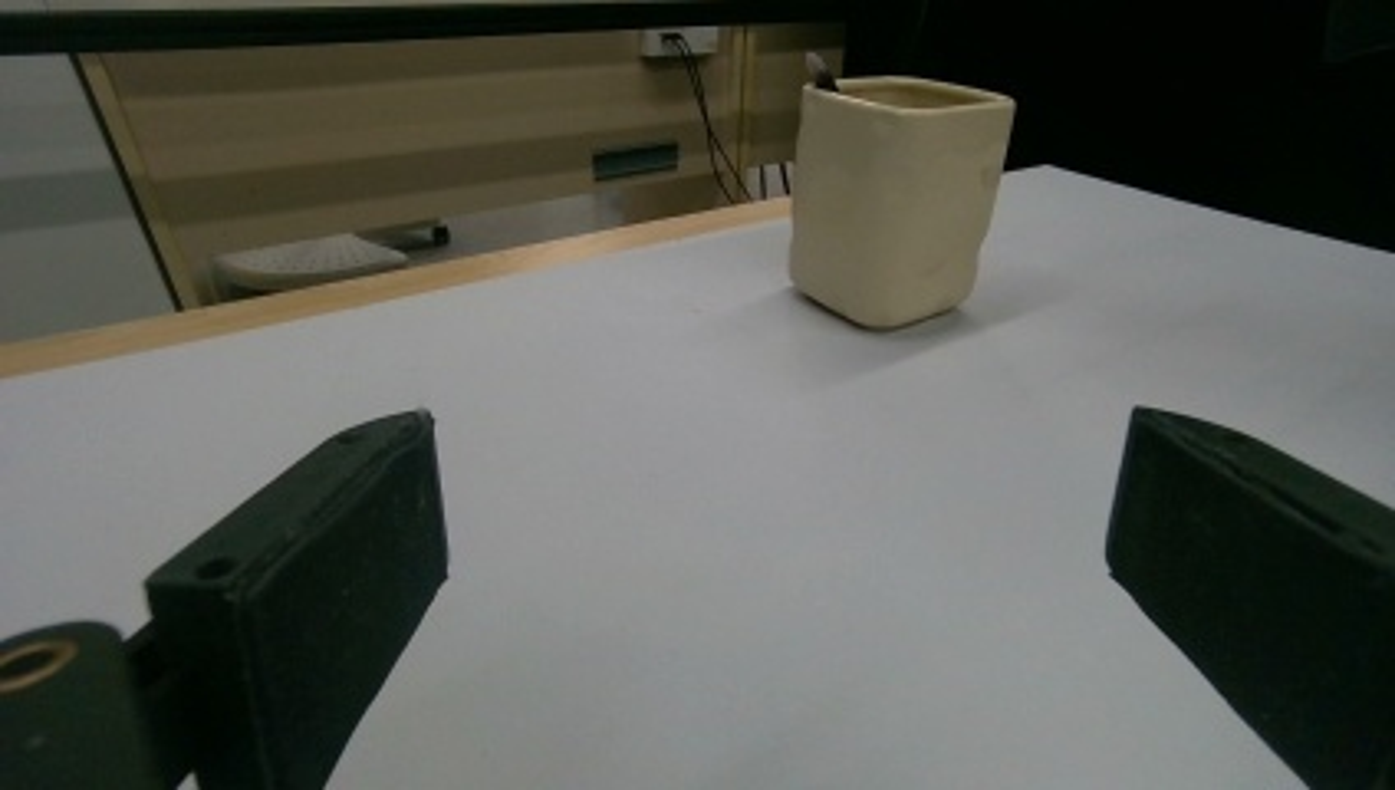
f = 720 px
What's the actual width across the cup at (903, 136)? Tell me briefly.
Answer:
Roughly 9.6 centimetres.
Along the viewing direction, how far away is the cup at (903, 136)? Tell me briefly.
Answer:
About 30.4 centimetres from the camera.
